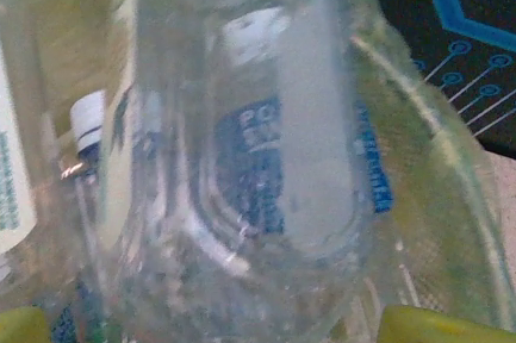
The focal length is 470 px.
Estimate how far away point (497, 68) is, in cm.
40.4
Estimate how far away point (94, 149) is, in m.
0.159
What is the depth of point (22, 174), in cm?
13.3
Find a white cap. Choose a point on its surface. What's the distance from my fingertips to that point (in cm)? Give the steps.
Where the fingertips would meet: pixel (212, 329), depth: about 9.3 cm
White cap: pixel (88, 108), depth: about 16.3 cm
Ahead = object depth - fingertip depth = 16.3 - 9.3 = 7.0 cm
Right of the fingertips: about -4.2 cm
Down from the fingertips: about -5.1 cm
Distance = sqrt(ahead^2 + right^2 + down^2) = sqrt(7.0^2 + (-4.2)^2 + (-5.1)^2) = 9.6 cm
